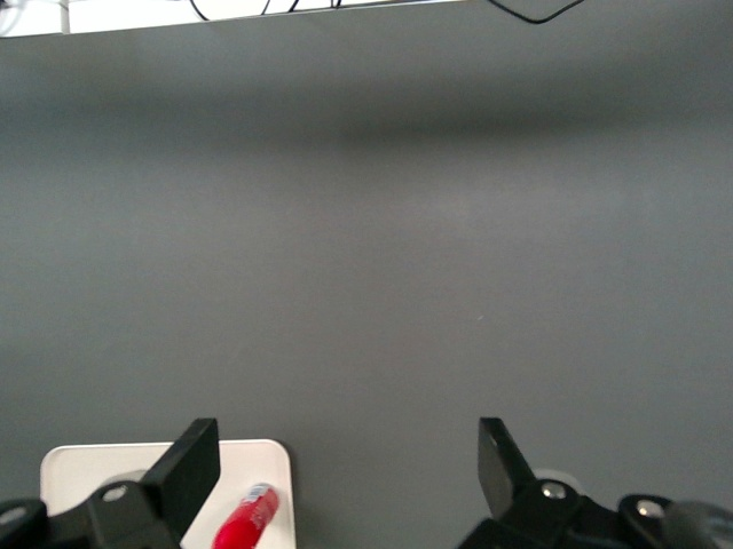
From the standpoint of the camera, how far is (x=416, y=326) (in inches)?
24.66

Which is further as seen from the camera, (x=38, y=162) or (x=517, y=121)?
(x=38, y=162)

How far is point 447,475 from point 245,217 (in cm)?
46.9

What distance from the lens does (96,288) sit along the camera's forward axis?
2.154 ft

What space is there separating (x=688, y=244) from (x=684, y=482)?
0.328 meters

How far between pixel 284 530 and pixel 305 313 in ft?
1.036

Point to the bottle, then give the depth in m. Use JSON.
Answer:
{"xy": [243, 523], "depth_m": 0.535}

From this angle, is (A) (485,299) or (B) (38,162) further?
(B) (38,162)

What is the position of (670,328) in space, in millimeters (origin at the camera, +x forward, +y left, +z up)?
(604, -413, -74)

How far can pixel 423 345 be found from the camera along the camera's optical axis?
0.625 meters

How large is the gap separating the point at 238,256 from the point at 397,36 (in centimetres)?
39.3

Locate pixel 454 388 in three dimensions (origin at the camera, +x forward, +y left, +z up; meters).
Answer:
(0.622, -0.116, -0.160)

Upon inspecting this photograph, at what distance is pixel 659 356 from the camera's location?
0.605m

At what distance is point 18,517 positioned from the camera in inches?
3.64

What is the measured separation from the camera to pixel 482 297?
62.1cm

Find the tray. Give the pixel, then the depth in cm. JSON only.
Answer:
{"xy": [104, 464], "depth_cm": 65.4}

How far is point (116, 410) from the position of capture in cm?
65.4

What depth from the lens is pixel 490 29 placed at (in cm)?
62.2
